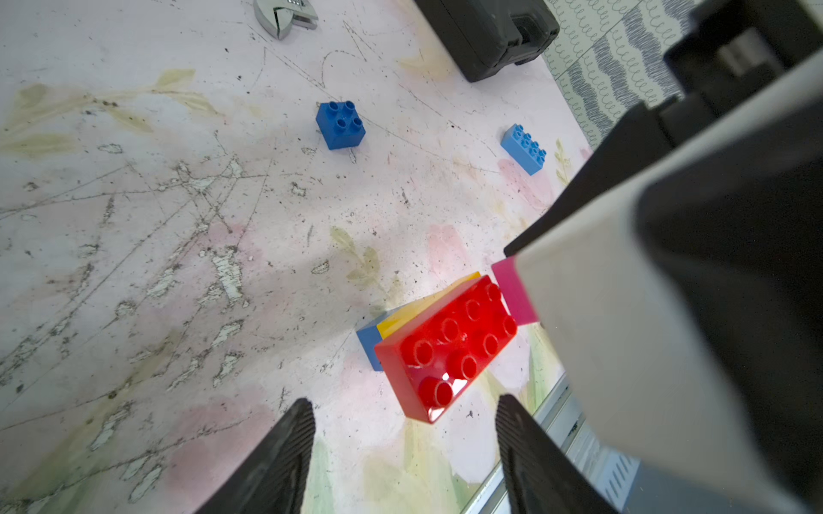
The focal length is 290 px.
Prompt: Trimming a strip off just one side edge, which side, left or right, would you crop to cut out the dark blue square brick at pixel [341, 124] but keep the light blue oblong brick at pixel [524, 148]? Format: JSON
Response: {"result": "left"}

Prompt: If both were the same real size, which would look bigger in the photo: the dark blue square brick at pixel [341, 124] or the light blue oblong brick at pixel [524, 148]? Format: JSON
Response: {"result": "the dark blue square brick"}

Prompt: Judging sizes from this photo as if everything were the same distance away, would you overestimate or underestimate the size of the dark blue square brick at pixel [341, 124] relative to the pink square lego brick at pixel [513, 289]? Format: JSON
Response: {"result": "underestimate"}

Prompt: Does the light blue oblong brick at pixel [524, 148] fail to be farther from the camera than the pink square lego brick at pixel [513, 289]? Format: JSON
Response: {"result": "no"}

Prompt: For 'the gripper does not have the light blue oblong brick at pixel [524, 148] on its ___ side' to be accurate in the camera view, which word goes in the blank, left or right? Format: JSON
Response: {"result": "left"}

